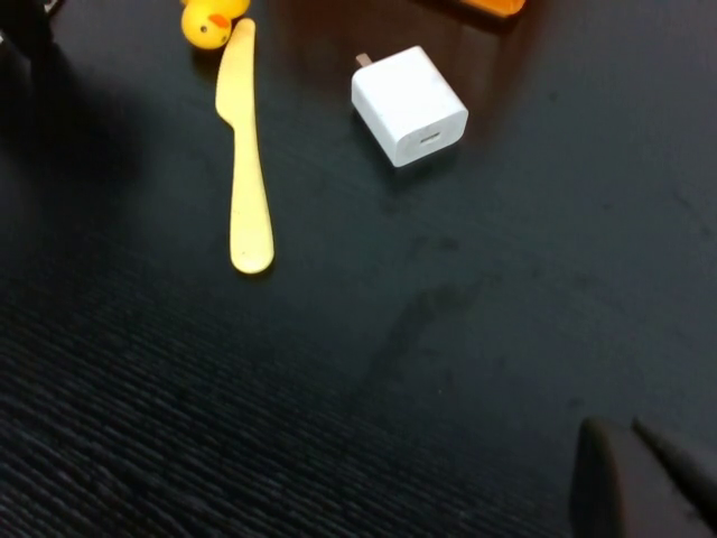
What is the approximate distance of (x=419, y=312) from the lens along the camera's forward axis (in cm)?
34.9

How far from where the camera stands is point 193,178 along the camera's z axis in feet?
1.24

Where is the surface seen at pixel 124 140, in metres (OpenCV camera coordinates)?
(-0.131, -0.081, 0.388)

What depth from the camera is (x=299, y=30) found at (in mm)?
427

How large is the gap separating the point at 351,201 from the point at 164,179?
0.10 metres

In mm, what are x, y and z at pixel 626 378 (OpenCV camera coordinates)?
(133, 46, 337)

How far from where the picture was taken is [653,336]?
1.136 feet

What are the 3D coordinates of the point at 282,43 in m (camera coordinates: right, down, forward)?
(-0.045, -0.149, 0.422)

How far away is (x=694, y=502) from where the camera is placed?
9.0 centimetres

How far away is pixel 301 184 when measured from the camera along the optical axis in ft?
1.24

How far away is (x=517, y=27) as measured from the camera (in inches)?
17.03

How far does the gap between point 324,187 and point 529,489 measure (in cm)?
18.8

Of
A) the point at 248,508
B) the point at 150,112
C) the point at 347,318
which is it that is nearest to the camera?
the point at 248,508

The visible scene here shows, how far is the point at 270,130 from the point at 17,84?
0.500ft

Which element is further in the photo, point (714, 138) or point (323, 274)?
point (714, 138)

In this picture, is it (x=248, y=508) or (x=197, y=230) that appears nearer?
(x=248, y=508)

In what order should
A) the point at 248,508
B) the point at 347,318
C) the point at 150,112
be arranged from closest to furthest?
the point at 248,508 → the point at 347,318 → the point at 150,112

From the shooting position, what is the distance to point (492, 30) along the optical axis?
16.97 inches

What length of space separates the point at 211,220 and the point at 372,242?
3.47 inches

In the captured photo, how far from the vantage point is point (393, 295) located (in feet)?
1.16

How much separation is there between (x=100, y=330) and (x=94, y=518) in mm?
89

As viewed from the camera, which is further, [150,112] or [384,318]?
[150,112]

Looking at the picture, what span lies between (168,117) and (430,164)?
0.15 m
